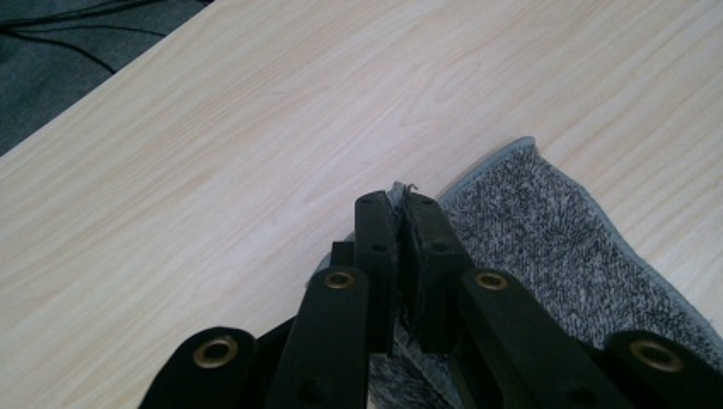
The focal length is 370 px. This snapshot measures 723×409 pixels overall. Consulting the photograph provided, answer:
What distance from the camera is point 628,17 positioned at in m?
0.220

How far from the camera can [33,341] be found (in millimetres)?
221

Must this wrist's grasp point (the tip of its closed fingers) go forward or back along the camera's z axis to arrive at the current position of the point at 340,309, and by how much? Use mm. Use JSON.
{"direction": "back", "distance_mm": 48}

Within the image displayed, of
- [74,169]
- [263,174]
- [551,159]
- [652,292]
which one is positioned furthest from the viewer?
[74,169]

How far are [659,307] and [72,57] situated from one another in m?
1.443

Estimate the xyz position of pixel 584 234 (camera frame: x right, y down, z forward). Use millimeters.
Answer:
(113, 15, 187)

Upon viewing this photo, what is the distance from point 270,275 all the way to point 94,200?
13.4cm

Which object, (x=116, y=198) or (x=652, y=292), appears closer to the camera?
(x=652, y=292)

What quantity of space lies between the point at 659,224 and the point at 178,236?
0.267 meters

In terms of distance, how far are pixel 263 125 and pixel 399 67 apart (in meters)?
0.094

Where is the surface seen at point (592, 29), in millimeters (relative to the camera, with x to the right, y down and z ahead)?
(139, -106, 221)

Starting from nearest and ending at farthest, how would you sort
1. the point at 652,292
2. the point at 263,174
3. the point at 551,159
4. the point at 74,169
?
1. the point at 652,292
2. the point at 551,159
3. the point at 263,174
4. the point at 74,169

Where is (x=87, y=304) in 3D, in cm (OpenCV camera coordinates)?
(-16.6, 6.0, 22.2)

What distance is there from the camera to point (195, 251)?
22.1 cm

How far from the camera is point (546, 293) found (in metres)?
0.182

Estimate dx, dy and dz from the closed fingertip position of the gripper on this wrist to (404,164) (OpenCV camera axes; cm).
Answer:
(1.6, -3.1, 10.3)

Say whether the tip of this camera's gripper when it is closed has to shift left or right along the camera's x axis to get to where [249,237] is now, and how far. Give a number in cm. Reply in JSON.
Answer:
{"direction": "left", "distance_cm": 7.5}

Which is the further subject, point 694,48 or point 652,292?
point 694,48

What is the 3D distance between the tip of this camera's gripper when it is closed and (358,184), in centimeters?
10.6

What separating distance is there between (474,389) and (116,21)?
1.411 m

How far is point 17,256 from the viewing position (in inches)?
9.37

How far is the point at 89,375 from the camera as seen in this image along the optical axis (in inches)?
8.27

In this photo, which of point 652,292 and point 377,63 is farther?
point 377,63

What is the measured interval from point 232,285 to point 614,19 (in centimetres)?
27.6

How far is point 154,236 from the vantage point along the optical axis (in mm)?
228

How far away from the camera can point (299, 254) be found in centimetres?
21.1

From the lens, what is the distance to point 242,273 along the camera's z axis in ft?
0.698
